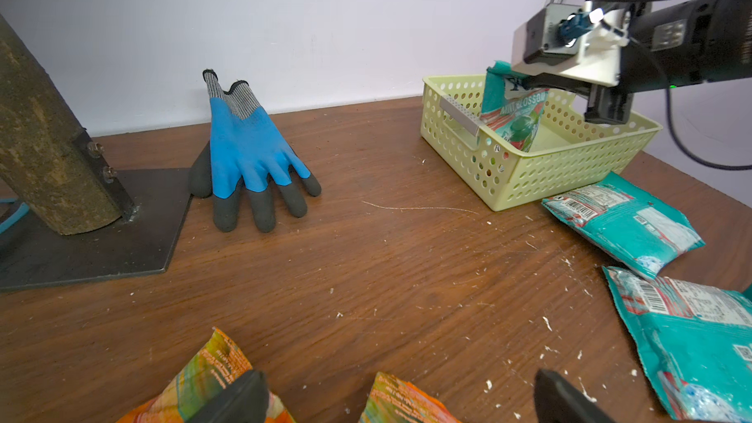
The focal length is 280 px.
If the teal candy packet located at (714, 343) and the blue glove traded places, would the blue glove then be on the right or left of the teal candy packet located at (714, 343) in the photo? Right.
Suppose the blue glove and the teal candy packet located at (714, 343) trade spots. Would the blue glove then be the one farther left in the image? No.
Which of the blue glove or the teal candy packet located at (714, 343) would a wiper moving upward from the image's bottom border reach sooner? The teal candy packet.
